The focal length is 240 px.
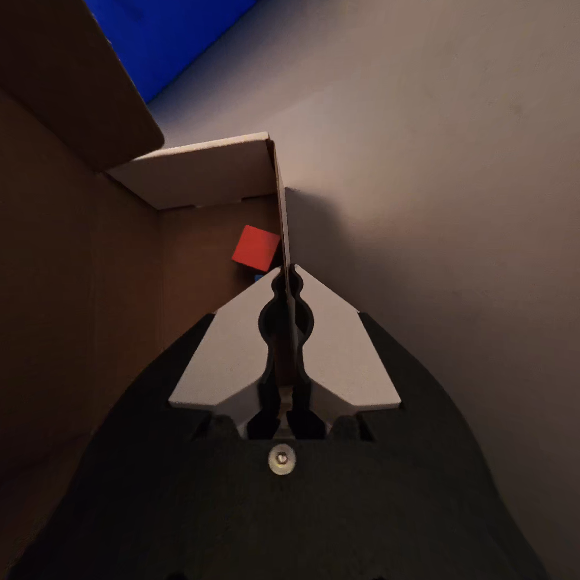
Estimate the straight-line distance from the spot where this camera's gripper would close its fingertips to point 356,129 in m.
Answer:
0.10

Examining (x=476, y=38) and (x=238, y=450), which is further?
(x=476, y=38)

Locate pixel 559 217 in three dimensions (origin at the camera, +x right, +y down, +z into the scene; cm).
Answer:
(11.4, -3.1, 10.3)

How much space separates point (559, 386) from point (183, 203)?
0.24 m

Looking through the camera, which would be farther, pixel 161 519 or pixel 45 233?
pixel 45 233

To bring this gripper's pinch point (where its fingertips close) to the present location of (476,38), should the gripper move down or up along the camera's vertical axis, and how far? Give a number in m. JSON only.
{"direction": "up", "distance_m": 0.112}

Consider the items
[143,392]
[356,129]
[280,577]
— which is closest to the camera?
[280,577]

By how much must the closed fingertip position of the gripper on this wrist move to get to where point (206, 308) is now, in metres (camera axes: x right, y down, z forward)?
(-0.065, 0.029, 0.037)

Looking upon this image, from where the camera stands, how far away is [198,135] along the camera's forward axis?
0.25m

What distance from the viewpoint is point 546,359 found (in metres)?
0.10

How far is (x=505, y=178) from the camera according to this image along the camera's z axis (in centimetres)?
11.3

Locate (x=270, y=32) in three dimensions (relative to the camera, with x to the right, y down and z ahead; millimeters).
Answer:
(-16, -214, 202)

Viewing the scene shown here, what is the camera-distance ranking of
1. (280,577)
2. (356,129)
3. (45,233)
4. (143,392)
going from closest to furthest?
(280,577) → (143,392) → (45,233) → (356,129)

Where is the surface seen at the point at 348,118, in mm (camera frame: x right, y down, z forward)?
(38, -112, 159)

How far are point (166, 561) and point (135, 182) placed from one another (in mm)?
200

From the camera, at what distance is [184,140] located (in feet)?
0.85

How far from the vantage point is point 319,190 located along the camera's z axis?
16.7cm

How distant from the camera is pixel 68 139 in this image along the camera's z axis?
0.432 ft

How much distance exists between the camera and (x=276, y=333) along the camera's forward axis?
171mm

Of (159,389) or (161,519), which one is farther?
(159,389)

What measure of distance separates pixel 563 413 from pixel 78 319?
0.23 metres

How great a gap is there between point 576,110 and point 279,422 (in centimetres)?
20.2

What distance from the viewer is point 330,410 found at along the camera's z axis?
6.8 centimetres

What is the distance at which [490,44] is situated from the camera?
11.9cm

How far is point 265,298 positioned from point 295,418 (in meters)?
0.09

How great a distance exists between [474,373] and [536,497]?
0.05 metres

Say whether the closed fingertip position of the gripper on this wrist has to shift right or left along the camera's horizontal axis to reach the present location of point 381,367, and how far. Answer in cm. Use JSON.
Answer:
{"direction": "right", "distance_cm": 2.8}
